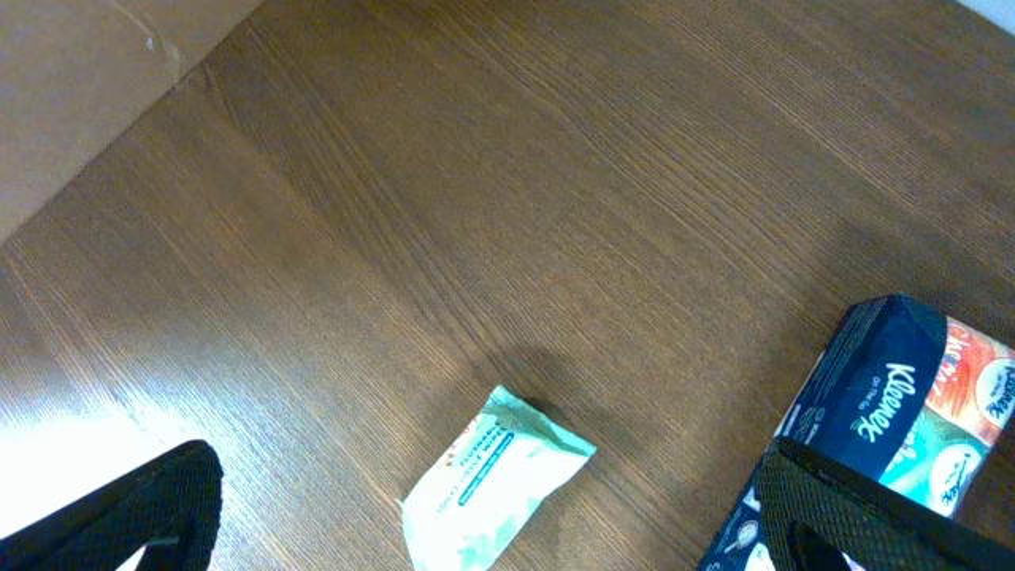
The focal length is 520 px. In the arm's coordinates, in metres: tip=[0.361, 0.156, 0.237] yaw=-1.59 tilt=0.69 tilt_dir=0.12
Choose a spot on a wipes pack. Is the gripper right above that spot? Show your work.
Wipes pack: pixel (513, 457)
Going straight down, the gripper lands at: (545, 426)
Error right in the picture ~ -0.018 m
Error up in the picture ~ -0.016 m
Picture right, in the arm's axes = (cos(yaw), sin(yaw)) = (cos(-1.59), sin(-1.59)) = (-0.019, -1.000)
Picture up, in the arm's axes = (-sin(yaw), cos(yaw)) = (1.000, -0.019)
Move = error right * picture right + error up * picture up = -0.018 * (-0.019, -1.000) + (-0.016) * (1.000, -0.019) = (-0.016, 0.018) m
New position = tip + move = (0.361, 0.156) + (-0.016, 0.018) = (0.345, 0.174) m
Length of the move = sqrt((-0.016)**2 + 0.018**2) = 0.024 m
Lined up (within 0.02 m)? 0.024 >= 0.02, so no
